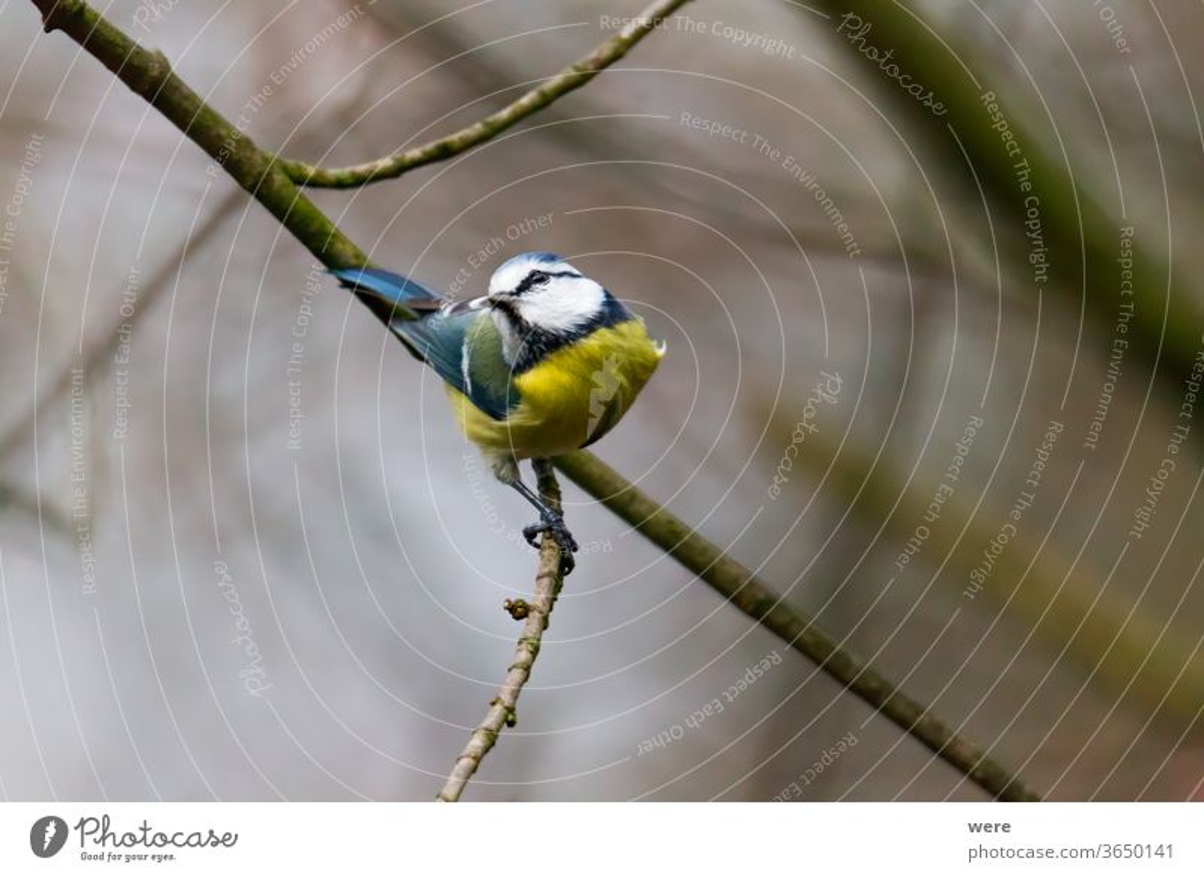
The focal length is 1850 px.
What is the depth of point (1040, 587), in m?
0.46
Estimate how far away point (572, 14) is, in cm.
44.4
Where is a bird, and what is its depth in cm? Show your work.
Position in the image: (524, 363)
Opposite edges: (334, 270), (614, 423)
Size in the image = √((614 − 334)² + (423 − 270)²) = 319 px
Real size ≈ 7.2 cm
Depth = focal length × real size / size in the image = 1850 × 7.2 / 319 = 41.8 cm
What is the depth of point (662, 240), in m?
0.46
